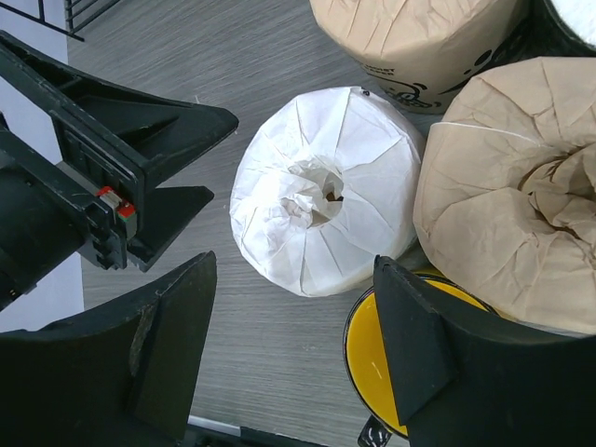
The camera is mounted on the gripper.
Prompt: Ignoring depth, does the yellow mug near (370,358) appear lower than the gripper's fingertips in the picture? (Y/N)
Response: Y.

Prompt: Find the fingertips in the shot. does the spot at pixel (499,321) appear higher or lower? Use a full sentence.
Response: In the shot, the spot at pixel (499,321) appears lower than the fingertips.

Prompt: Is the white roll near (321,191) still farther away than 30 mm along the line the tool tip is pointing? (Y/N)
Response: Y.

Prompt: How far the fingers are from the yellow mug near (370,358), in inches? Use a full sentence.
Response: The yellow mug near (370,358) sits 3.7 in from the gripper's fingertips.

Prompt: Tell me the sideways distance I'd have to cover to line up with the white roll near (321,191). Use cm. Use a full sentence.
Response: Taken left-right from the claw, the white roll near (321,191) is located 1.5 cm to the right.

